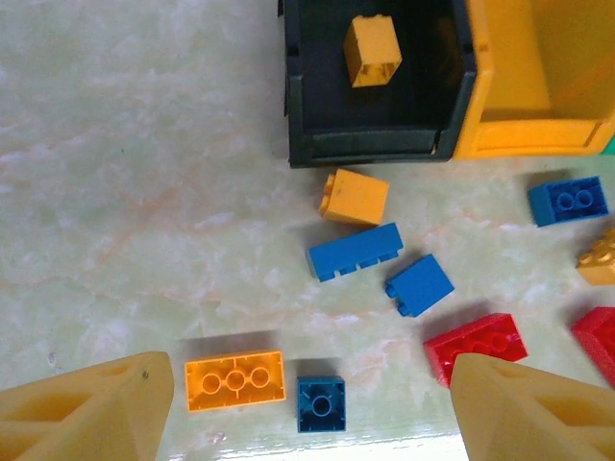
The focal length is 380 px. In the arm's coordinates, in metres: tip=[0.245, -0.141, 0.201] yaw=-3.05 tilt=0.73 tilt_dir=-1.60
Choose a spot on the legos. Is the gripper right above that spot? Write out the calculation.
Legos: at (235, 381)
Where the gripper would land: (284, 324)
Gap right in the image ≈ -0.032 m
Gap up in the image ≈ -0.037 m
Image right, in the arm's axes = (cos(yaw), sin(yaw)) = (cos(-3.05), sin(-3.05)) = (-0.996, -0.091)
Image up, in the arm's axes = (-sin(yaw), cos(yaw)) = (0.091, -0.996)
Move = gap right · image right + gap up · image up = -0.032 · (-0.996, -0.091) + (-0.037) · (0.091, -0.996) = (0.029, 0.040) m
New position = tip + move = (0.245, -0.141) + (0.029, 0.040) = (0.274, -0.101) m
Length of the move = √(0.029² + 0.040²) = 0.049 m
Lined up (within 0.02 m)? 0.049 ≥ 0.02, so no
